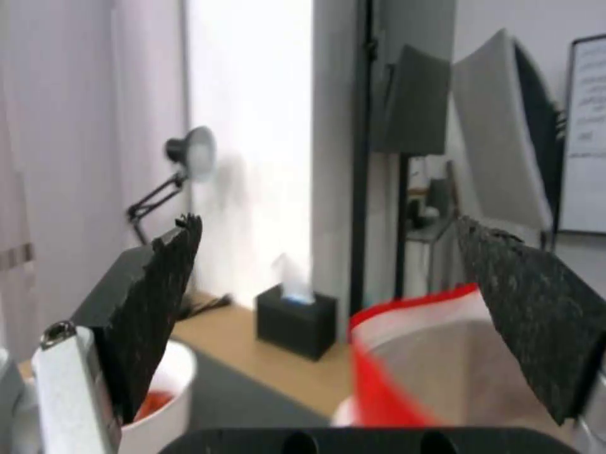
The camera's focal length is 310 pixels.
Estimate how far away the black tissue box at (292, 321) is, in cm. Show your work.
Actual size ≈ 22.3 cm
Edges: (256, 314), (335, 331)
Size in the image = √((335 − 256)² + (331 − 314)²) = 81 px
Depth = focal length × actual size / size in the image = 310 × 22.3 / 81 = 85.3 cm
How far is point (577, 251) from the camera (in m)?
2.234
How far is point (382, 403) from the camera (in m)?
0.218
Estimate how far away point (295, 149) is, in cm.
90.8
